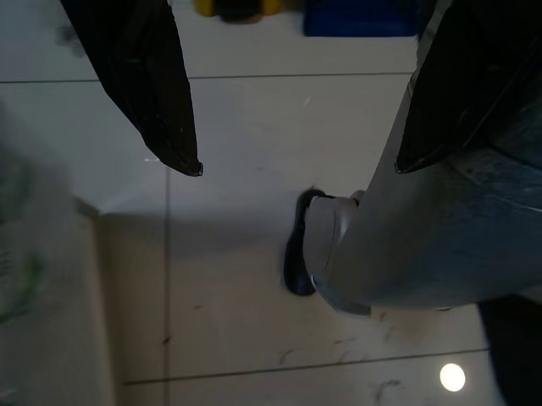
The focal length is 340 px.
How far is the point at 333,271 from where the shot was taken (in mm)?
309

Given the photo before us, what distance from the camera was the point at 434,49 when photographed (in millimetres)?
83

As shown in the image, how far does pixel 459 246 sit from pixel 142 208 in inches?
20.88

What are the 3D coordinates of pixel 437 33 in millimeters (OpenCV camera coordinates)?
(40, -40, 83)

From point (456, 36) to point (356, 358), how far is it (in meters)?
0.60

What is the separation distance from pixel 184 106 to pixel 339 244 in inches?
9.03

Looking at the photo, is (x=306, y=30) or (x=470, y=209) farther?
(x=306, y=30)

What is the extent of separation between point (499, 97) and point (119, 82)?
7.7 cm

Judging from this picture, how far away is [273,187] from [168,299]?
0.838ft

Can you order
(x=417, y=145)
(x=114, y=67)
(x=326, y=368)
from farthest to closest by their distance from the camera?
(x=326, y=368) > (x=417, y=145) > (x=114, y=67)

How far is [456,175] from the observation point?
106 millimetres

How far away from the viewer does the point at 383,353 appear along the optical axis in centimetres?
58.7

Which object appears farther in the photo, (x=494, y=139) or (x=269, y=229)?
(x=269, y=229)

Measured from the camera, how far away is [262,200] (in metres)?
0.60

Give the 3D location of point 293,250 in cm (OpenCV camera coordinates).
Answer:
(3.7, 8.7, 57.6)

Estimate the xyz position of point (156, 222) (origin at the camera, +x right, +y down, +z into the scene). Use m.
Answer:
(-0.193, 0.040, 0.575)

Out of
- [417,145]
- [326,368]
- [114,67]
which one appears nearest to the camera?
[114,67]

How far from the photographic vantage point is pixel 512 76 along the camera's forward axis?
6.5cm

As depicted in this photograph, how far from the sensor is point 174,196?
58.7 centimetres

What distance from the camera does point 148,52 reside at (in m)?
0.07

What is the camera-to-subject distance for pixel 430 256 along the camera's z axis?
0.14 metres

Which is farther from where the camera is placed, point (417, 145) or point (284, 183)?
point (284, 183)

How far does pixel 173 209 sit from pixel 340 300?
1.183ft
